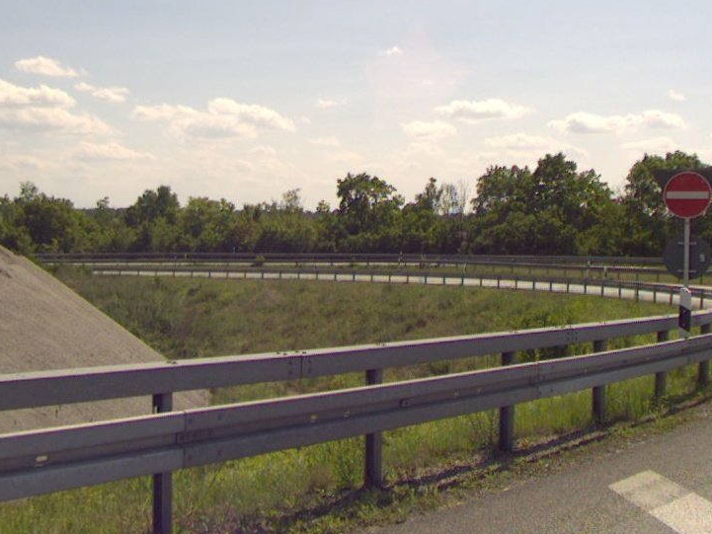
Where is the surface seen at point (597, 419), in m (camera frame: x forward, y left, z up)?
(10.01, -2.34, -1.44)

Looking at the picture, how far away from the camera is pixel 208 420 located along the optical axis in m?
38.9

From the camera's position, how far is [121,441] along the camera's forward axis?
116 ft

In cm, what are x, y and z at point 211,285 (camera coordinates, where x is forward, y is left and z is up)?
(7512, 1129, -143)

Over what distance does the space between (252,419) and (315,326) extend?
24.6 m

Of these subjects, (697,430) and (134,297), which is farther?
(134,297)

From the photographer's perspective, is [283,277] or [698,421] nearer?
[698,421]

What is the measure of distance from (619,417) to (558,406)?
0.66 m

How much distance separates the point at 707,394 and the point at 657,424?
302 cm

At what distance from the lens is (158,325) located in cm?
6562

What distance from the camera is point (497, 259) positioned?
78948 millimetres

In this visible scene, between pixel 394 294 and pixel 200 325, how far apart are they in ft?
46.6

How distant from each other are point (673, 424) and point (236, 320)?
58.6 metres

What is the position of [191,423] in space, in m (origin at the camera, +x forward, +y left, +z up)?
(38.87, 6.65, -6.05)

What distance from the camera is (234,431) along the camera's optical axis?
118 feet

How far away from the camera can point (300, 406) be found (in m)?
36.0

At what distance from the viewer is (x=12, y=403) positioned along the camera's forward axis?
33.0 metres

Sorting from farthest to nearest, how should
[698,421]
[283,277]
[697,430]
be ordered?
[283,277]
[698,421]
[697,430]

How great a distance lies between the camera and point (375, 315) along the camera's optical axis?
5878cm

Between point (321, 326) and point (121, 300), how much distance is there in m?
15.4

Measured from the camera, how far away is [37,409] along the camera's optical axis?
1324 inches

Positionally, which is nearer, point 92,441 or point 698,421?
point 698,421

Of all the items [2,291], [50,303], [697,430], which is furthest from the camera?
[50,303]
